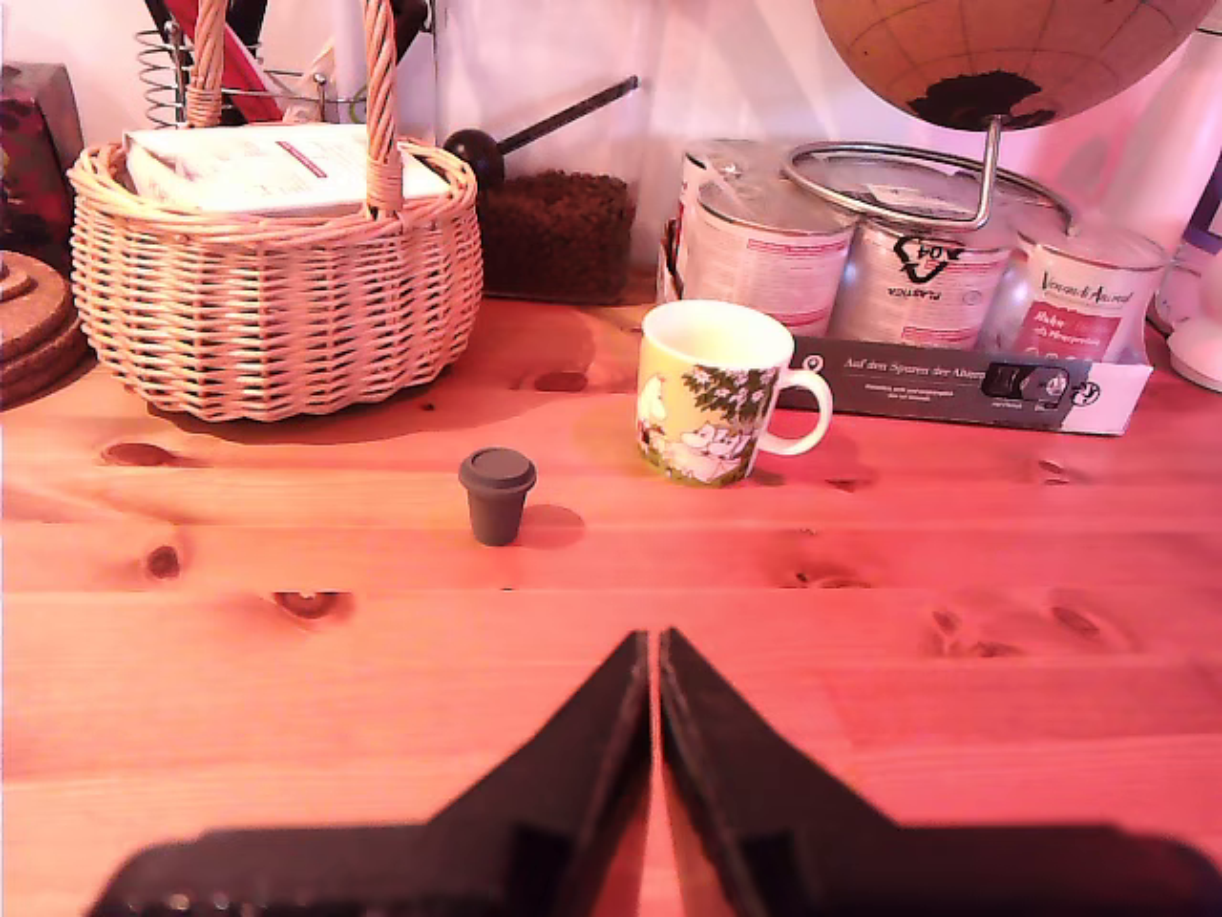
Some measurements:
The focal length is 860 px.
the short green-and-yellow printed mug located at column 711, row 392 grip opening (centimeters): 10.1
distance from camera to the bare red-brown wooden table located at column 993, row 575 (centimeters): 44.3
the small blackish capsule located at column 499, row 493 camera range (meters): 0.388
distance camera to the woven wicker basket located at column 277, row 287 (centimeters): 41.7
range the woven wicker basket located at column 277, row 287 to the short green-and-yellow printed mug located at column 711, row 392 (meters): 0.218
